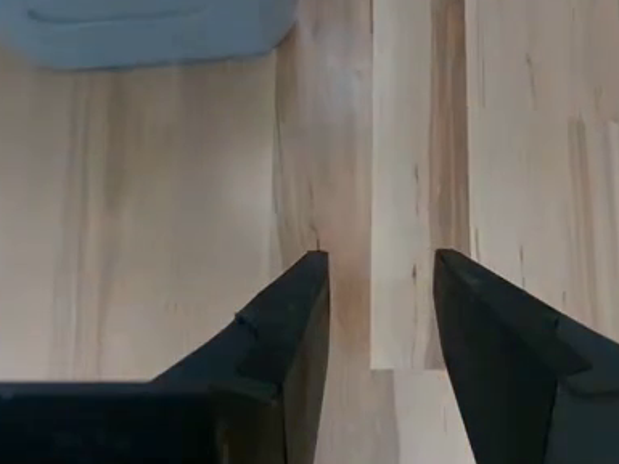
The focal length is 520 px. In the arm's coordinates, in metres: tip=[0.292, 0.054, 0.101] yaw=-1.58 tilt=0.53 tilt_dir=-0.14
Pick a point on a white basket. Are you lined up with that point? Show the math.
White basket: pixel (95, 23)
Going straight down, the gripper lands at: (344, 277)
Offset right in the image ≈ -0.093 m
Offset up in the image ≈ 0.089 m
Image right, in the arm's axes = (cos(yaw), sin(yaw)) = (cos(-1.58), sin(-1.58)) = (-0.009, -1.000)
Image up, in the arm's axes = (-sin(yaw), cos(yaw)) = (1.000, -0.009)
Move = offset right × image right + offset up × image up = -0.093 × (-0.009, -1.000) + 0.089 × (1.000, -0.009) = (0.090, 0.092) m
New position = tip + move = (0.292, 0.054) + (0.090, 0.092) = (0.382, 0.146) m
Distance to move = √(0.090² + 0.092²) = 0.129 m
Lined up (within 0.02 m)? 0.129 ≥ 0.02, so no
